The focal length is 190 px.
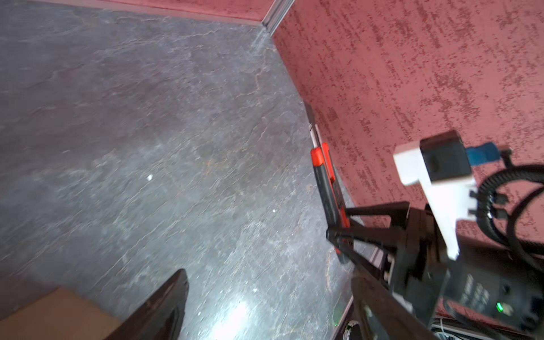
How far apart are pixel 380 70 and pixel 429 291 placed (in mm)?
473

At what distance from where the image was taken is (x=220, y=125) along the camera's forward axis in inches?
15.34

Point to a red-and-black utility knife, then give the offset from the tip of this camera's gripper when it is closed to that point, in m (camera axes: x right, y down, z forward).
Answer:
(326, 182), offset (0.064, -0.036, 0.120)

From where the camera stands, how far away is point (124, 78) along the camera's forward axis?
0.31 metres

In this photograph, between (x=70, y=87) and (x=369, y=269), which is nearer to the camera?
(x=369, y=269)

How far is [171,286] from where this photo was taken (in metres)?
0.08

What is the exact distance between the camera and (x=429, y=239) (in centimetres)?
17.0

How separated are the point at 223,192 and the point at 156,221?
11.2 centimetres

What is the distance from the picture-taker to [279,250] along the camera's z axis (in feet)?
1.27

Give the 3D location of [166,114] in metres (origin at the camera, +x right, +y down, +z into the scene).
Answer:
(-0.180, -0.088, 0.334)

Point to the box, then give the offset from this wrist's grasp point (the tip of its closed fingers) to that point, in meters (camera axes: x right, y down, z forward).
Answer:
[59,316], offset (-0.213, 0.090, 0.100)

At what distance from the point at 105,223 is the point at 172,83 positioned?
24.2cm

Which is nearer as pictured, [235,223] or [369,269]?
[369,269]

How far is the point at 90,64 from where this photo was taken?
0.29 metres

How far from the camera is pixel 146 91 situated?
0.33 metres

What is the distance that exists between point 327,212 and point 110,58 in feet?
1.30

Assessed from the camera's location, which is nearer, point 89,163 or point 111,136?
point 89,163

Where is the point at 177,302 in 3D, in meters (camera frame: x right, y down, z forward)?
(-0.041, 0.055, 0.084)

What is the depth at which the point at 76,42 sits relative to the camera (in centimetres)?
28.6
